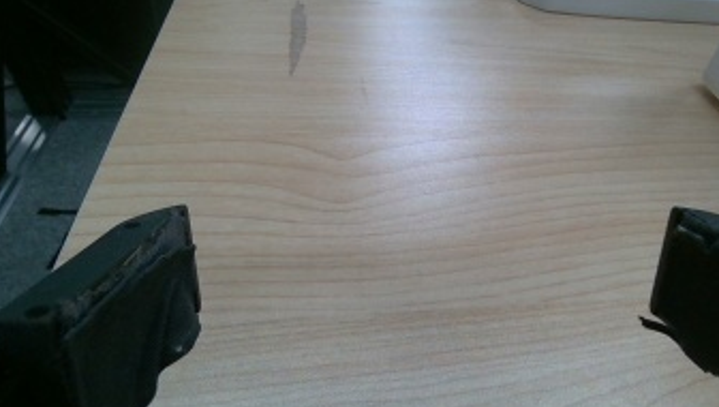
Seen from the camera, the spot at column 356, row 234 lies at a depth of 15.3cm.
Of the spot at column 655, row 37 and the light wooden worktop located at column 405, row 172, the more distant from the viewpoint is the spot at column 655, row 37.
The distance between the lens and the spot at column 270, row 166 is 17.5cm.
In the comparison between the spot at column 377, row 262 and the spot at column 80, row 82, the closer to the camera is the spot at column 377, row 262.
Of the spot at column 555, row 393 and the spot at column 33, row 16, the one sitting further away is the spot at column 33, row 16.
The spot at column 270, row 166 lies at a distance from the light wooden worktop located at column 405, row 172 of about 5.1cm.
